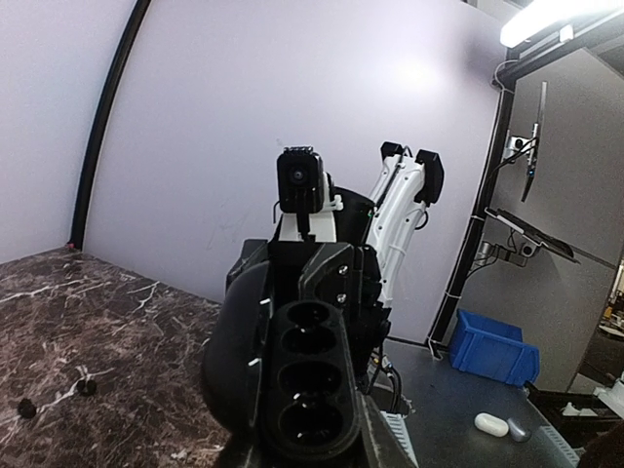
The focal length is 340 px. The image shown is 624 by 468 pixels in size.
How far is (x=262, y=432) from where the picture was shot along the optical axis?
0.06 metres

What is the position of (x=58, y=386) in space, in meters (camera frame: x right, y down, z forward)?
(-0.304, 0.187, 0.309)

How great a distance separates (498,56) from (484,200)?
1.318 ft

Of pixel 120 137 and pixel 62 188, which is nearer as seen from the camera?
pixel 62 188

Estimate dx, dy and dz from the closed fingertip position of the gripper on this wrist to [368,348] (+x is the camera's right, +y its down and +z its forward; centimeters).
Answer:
(11.0, 14.5, 46.8)

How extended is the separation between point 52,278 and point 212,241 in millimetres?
395

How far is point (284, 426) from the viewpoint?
0.219 feet

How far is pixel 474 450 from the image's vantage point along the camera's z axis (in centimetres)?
40.2

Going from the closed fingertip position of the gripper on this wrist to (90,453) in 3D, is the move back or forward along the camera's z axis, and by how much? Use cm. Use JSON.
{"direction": "forward", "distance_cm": 14.9}

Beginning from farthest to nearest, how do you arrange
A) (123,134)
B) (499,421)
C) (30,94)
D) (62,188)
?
(123,134), (62,188), (30,94), (499,421)

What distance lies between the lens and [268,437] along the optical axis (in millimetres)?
64

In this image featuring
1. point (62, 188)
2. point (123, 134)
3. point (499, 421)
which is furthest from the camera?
point (123, 134)

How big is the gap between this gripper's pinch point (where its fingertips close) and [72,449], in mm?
323

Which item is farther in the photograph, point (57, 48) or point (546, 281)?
point (546, 281)

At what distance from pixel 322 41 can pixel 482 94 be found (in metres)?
0.43

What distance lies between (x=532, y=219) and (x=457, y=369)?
0.61 m

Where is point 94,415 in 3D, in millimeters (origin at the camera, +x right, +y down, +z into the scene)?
(-242, 208, 295)

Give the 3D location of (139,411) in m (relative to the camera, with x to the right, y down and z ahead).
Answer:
(-0.199, 0.214, 0.335)

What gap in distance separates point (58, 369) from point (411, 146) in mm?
815

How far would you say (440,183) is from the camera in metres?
0.52

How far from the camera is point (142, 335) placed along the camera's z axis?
1.650 ft

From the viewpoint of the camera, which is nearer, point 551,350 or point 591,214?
point 591,214

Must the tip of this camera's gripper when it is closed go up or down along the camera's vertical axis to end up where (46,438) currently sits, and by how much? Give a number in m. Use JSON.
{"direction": "down", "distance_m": 0.156}

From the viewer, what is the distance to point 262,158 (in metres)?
0.77

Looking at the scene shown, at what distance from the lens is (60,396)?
29.6 centimetres

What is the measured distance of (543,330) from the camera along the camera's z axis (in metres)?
1.00

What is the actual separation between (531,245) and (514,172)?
259 millimetres
